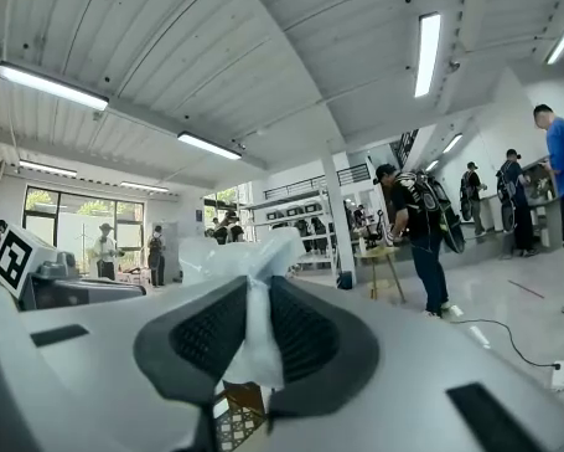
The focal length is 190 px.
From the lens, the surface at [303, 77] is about 1.6 m away.
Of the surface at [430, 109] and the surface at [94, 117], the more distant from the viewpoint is the surface at [430, 109].
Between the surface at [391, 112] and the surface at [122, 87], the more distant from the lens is the surface at [391, 112].
